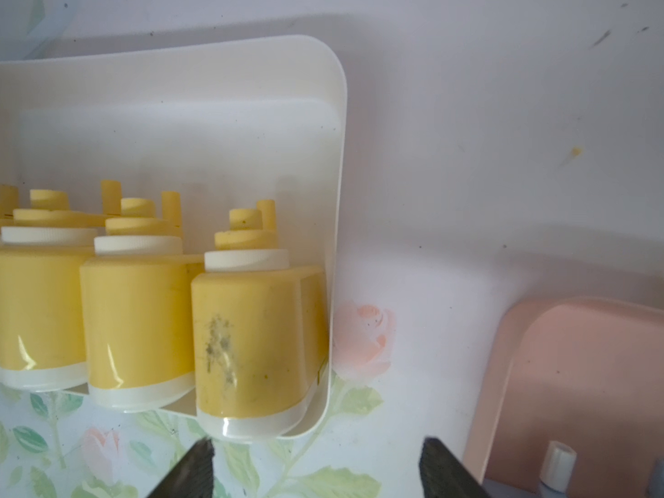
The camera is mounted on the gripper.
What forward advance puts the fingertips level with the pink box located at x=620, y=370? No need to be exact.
61 mm

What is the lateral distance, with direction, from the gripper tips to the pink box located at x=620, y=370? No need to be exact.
158 mm right

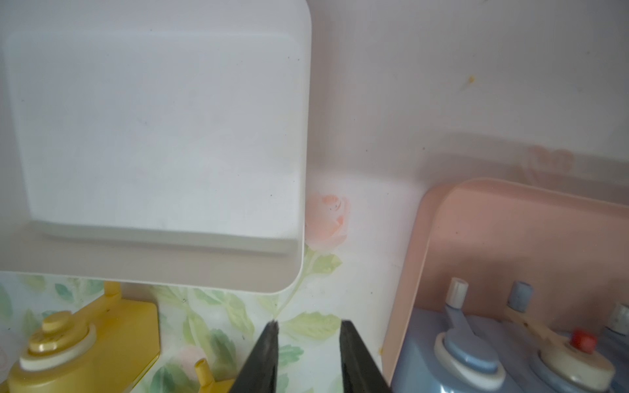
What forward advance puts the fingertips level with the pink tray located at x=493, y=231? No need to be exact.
88 mm

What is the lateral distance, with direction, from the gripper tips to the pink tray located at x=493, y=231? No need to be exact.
147 mm right

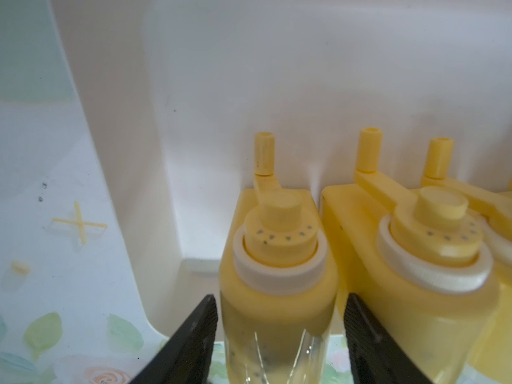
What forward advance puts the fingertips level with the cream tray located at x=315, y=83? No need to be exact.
71 mm

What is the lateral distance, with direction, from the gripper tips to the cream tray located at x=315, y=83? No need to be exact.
18 mm right

